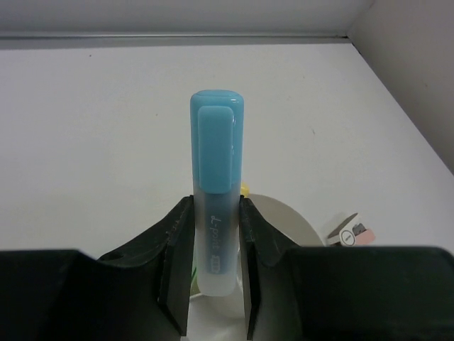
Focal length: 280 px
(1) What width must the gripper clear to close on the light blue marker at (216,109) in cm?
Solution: 2.1 cm
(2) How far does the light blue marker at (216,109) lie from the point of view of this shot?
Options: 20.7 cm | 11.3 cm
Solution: 11.3 cm
